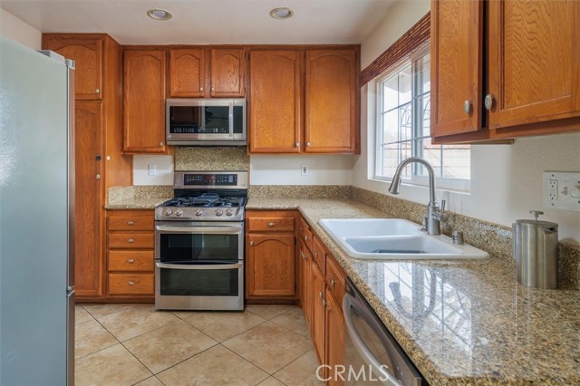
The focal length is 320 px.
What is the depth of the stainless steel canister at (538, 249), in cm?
89.3
